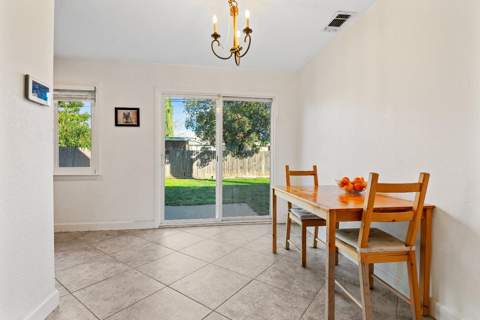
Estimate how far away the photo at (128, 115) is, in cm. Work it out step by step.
Edge pixels: (114, 117), (139, 117)
Physical span ~ 37.8 cm
Apparent span = 139 - 114 = 25 px
Focal length ~ 210 px
Depth = focal length * physical span / apparent span = 210 * 37.8 / 25 = 317.5 cm
